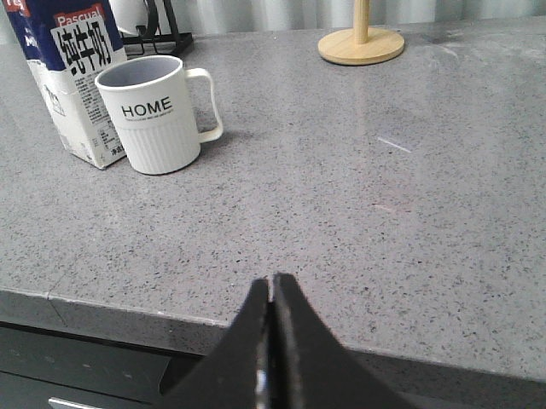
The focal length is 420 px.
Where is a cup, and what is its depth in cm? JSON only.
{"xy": [142, 89], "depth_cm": 37.2}
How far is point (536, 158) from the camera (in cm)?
37.4
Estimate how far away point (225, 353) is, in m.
0.077
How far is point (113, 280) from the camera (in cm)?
31.8
